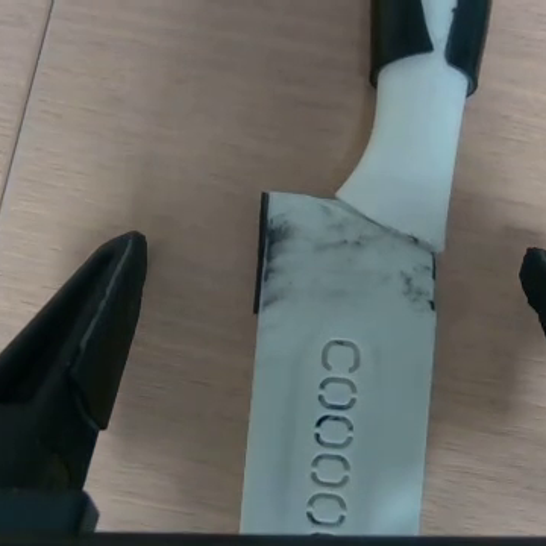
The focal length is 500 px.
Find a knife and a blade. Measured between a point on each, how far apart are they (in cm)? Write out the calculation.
Knife: at (351, 247), depth ≈ 12.3 cm
Blade: at (346, 316), depth ≈ 12.1 cm
Difference in the image plane ≈ 1.7 cm
Depth difference = 12.3 − 12.1 = 0.2 cm
Distance = √(difference in the image plane² + depth difference²) = √(1.7² + 0.2²) = 1.7 cm
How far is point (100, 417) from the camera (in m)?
0.093
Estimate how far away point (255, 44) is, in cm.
14.9
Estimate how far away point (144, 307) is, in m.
0.133
